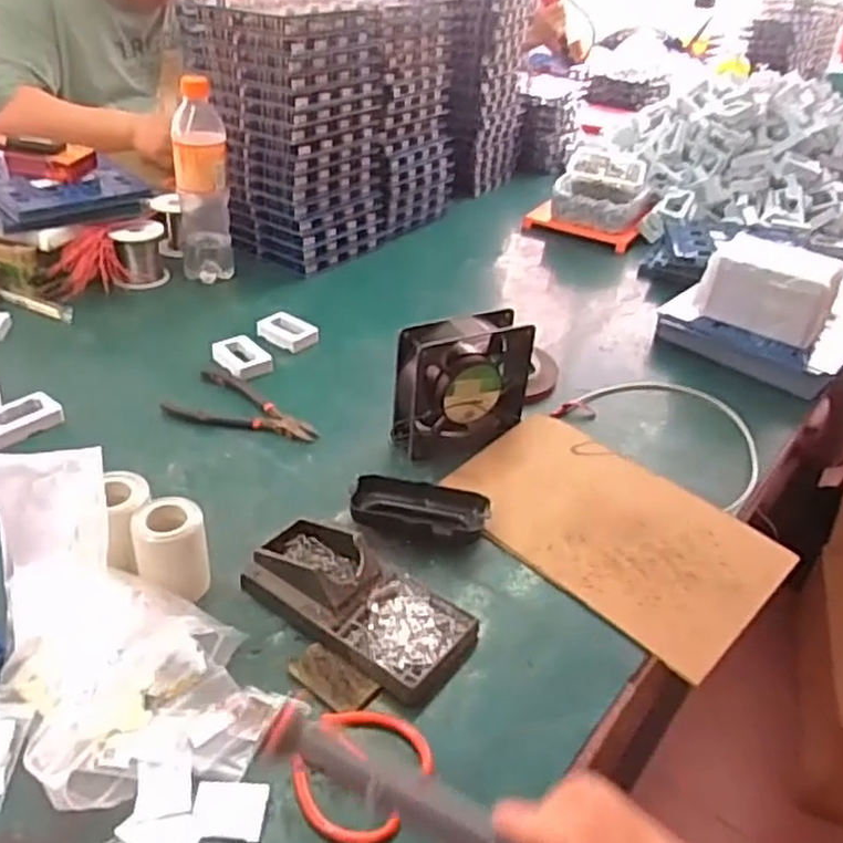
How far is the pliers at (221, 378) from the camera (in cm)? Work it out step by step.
Edges: (161, 406), (317, 432)
Actual span across the view ≈ 15.4 cm
Span in pixels = √((317 - 161)² + (432 - 406)²) = 158 px
Focal length ≈ 780 px
Depth = focal length · actual span / span in pixels = 780 · 15.4 / 158 = 76.0 cm
